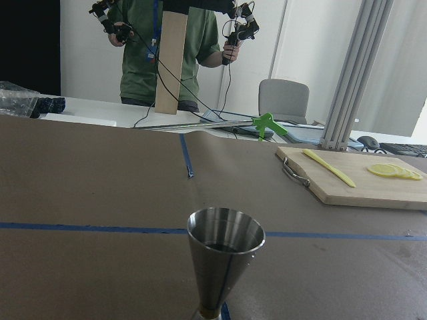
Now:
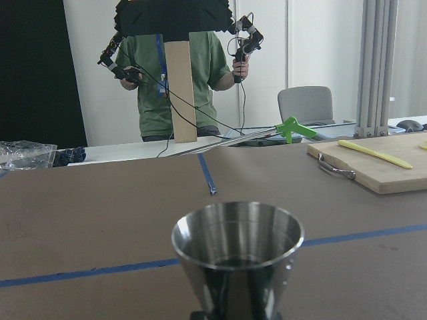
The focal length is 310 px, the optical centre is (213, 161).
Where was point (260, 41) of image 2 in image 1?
[255, 31]
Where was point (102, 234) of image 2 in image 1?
[93, 196]
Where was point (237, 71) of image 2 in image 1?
[227, 53]
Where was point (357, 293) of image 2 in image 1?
[289, 277]
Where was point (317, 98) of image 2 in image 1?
[296, 94]
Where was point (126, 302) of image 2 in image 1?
[116, 256]
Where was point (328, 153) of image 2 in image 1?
[293, 158]
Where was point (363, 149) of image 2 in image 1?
[322, 161]
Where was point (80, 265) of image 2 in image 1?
[76, 220]
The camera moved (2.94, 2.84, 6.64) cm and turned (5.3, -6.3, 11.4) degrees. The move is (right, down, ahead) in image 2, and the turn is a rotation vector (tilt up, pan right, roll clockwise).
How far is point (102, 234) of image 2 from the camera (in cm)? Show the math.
Match in image 1: (93, 196)
Lens distortion: small
With the camera's turn undone = (93, 196) rotated by (-5.3, 6.3, -11.4) degrees = (141, 243)
Disparity in x = 141 - 102 = 39 px
Pixels from centre = 141 - 213 = -72 px
Depth = (focal length * move right - pixels from centre * move ahead) / disparity = (310 * 2.94 - (-72) * 6.64) / 39 = (911.4 - (-478.08)) / 39 = 1389.48 / 39 = 35.6 cm
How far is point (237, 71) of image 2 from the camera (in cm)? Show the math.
Match in image 1: (227, 53)
Lens distortion: small
With the camera's turn undone = (227, 53) rotated by (-5.3, 6.3, -11.4) degrees = (242, 79)
Disparity in y = 79 - 71 = 8 px, too small to triangulate
Depth by eye: about 145.2 cm
